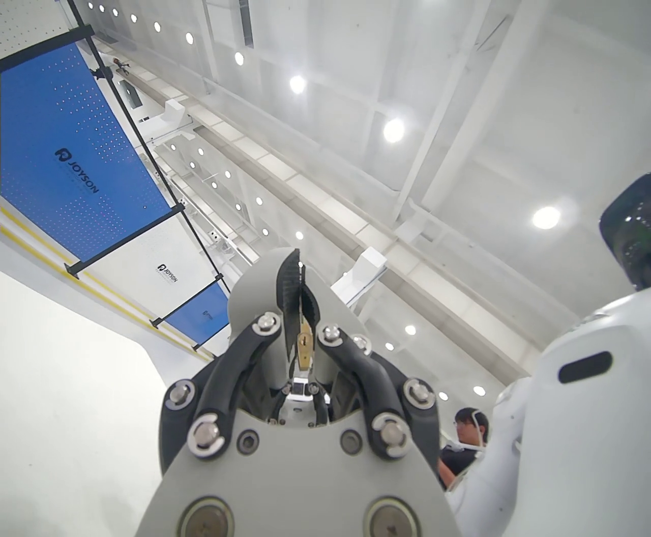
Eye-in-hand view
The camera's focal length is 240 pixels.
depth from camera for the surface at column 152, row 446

0.41 m

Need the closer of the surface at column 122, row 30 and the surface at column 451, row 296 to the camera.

The surface at column 451, row 296

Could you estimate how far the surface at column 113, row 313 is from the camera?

2.35 m

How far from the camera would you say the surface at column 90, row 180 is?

1.78 m

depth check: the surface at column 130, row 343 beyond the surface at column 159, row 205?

No

